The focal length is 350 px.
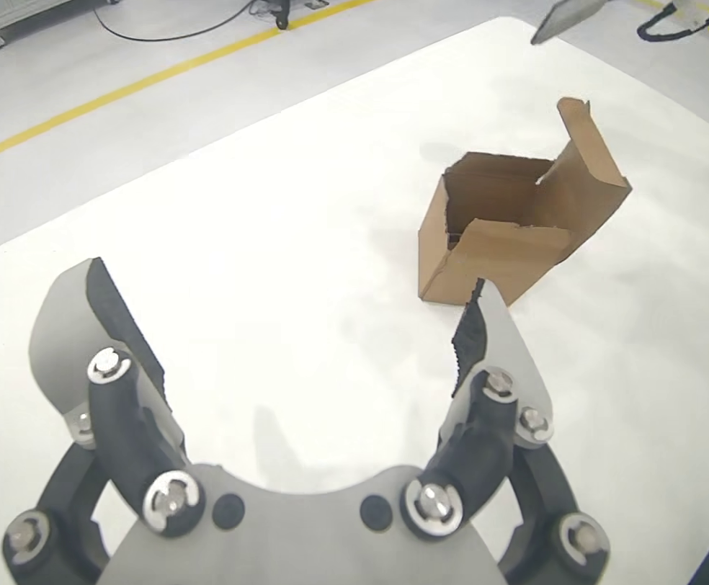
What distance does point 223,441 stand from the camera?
0.259 m

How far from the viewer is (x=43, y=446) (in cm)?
24.1

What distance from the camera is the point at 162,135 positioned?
132.7cm

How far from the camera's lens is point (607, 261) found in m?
0.367

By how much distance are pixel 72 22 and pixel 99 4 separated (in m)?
0.282

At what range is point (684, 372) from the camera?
1.046 feet

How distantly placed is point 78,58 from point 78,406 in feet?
8.489

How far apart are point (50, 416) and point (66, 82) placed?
2.186 metres

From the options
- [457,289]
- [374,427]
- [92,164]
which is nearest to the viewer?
[374,427]

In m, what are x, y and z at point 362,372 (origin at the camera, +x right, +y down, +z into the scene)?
(0.006, 0.066, 0.295)

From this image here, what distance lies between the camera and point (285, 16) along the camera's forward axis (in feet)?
5.581

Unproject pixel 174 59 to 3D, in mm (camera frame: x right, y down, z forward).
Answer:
(-951, -1244, 1624)

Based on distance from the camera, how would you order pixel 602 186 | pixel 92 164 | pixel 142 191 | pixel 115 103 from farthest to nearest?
pixel 115 103 → pixel 92 164 → pixel 142 191 → pixel 602 186

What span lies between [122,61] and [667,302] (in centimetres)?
238.5

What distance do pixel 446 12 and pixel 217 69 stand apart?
1337 millimetres

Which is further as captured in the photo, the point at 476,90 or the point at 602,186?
the point at 476,90

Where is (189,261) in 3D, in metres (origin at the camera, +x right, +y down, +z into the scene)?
(-0.164, -0.030, 0.327)

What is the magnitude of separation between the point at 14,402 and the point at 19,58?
2.737 m

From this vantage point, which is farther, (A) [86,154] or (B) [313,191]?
(A) [86,154]

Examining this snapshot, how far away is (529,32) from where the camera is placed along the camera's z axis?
0.574 metres

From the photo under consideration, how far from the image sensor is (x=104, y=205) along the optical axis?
348 mm

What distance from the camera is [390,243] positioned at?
356mm

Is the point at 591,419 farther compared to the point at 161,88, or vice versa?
the point at 161,88
